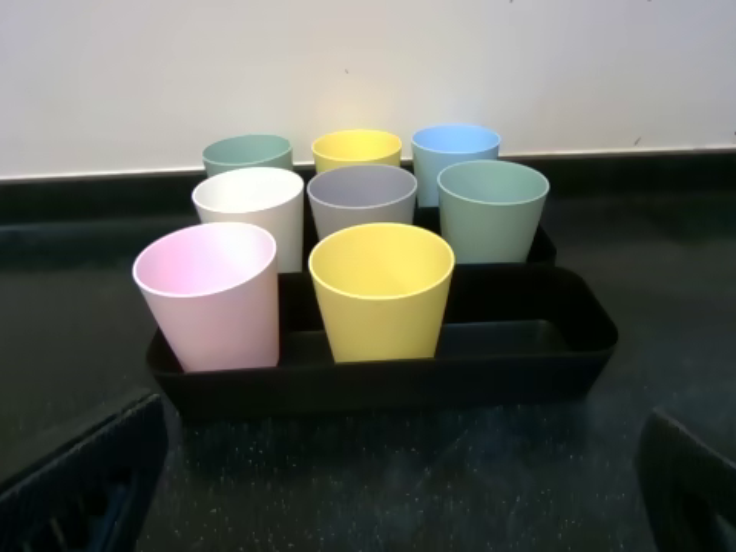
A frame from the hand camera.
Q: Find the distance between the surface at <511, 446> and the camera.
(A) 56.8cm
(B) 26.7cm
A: B
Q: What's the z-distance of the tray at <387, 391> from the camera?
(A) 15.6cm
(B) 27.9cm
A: B
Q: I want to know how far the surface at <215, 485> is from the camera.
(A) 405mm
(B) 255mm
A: B
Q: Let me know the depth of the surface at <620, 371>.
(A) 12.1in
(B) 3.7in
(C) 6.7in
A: A
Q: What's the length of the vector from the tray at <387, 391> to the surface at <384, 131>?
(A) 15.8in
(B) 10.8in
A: B
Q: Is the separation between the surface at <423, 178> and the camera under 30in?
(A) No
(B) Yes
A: B
